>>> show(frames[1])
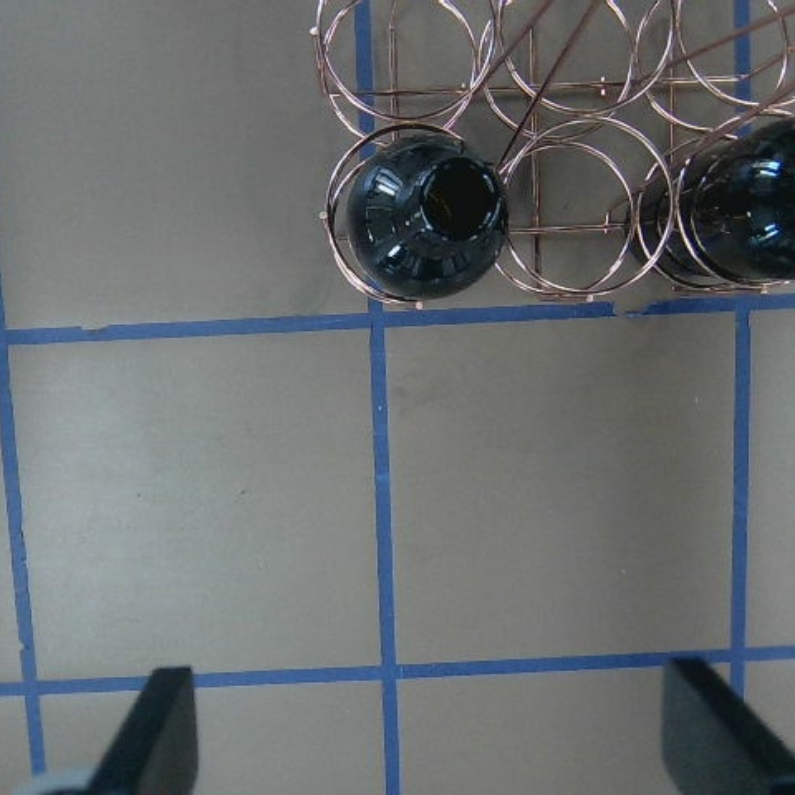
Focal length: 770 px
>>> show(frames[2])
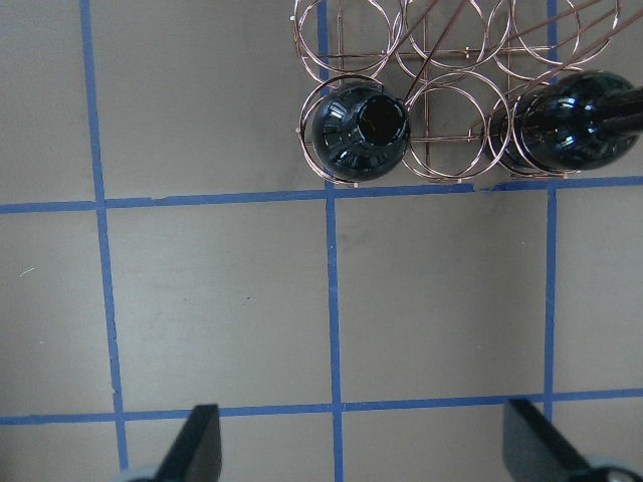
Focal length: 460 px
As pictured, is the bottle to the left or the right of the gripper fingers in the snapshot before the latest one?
Right

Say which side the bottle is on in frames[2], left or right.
Right

